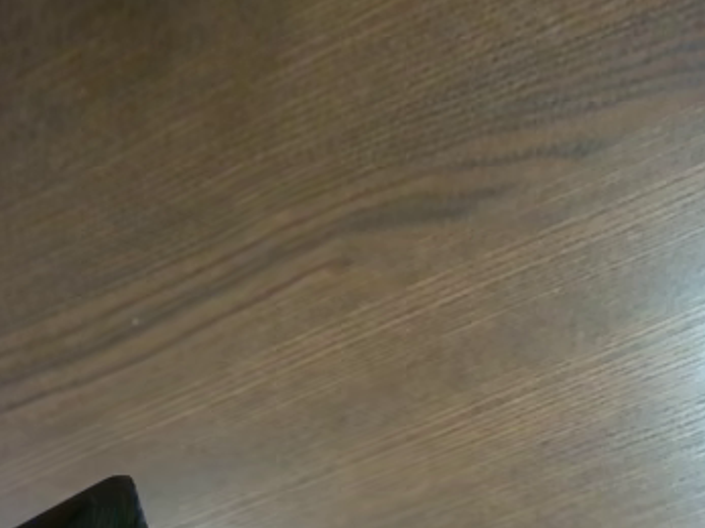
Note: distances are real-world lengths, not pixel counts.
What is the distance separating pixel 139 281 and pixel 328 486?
107 mm

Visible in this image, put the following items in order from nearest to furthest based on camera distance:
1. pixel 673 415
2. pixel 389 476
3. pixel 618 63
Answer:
pixel 618 63, pixel 673 415, pixel 389 476

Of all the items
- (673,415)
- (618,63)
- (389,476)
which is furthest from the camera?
(389,476)

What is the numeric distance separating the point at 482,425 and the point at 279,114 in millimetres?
137

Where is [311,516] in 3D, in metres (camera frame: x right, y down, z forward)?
(-0.015, 0.103, 0.274)

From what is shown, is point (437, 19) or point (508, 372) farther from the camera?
point (508, 372)

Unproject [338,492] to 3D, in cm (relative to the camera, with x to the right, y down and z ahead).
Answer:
(-0.4, 9.2, 26.9)

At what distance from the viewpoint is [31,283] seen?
0.266 metres

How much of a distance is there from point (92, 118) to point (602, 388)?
0.680 ft

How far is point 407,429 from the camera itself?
0.841 ft

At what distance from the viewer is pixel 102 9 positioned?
235 mm

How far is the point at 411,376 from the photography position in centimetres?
25.1

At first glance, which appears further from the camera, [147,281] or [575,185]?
[147,281]

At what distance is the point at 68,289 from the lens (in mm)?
264

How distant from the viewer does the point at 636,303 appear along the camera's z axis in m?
0.228

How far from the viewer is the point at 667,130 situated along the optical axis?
0.694 ft

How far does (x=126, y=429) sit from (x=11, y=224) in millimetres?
88

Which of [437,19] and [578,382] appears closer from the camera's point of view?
[437,19]

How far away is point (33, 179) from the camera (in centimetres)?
25.5

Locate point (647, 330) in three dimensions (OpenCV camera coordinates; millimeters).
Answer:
(109, 25, 230)

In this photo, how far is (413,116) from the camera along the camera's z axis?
8.88 inches

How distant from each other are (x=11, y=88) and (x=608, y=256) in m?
0.215

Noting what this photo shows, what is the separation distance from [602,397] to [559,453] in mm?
29
